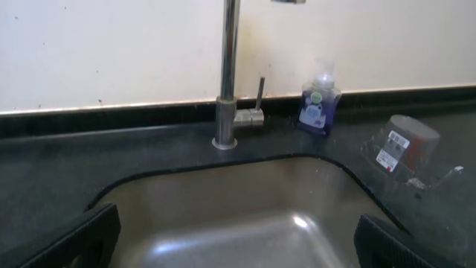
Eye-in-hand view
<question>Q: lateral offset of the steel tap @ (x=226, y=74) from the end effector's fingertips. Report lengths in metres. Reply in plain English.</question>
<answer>I'd say 0.024 m left.</answer>
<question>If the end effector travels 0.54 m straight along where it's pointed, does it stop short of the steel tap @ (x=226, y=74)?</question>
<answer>no</answer>
